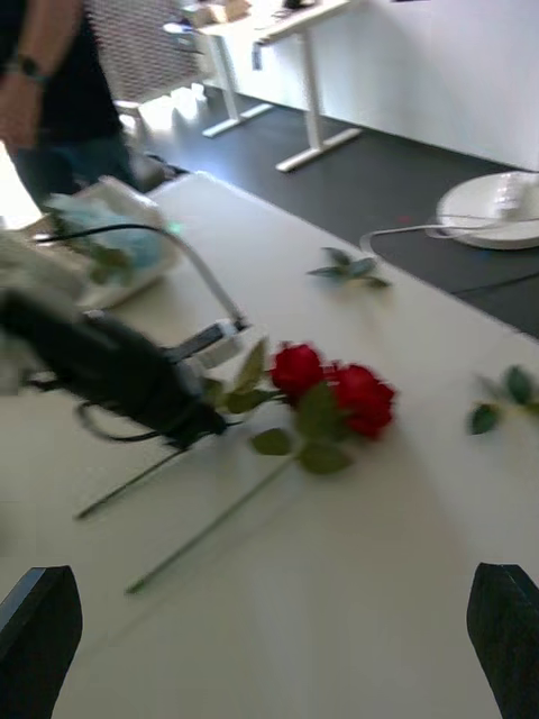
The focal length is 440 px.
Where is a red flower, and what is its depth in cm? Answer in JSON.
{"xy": [370, 406], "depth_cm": 44.8}
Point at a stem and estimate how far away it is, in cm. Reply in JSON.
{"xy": [143, 582], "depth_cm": 43.5}
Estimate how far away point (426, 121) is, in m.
2.335
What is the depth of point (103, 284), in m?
0.824
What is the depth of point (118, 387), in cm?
40.0
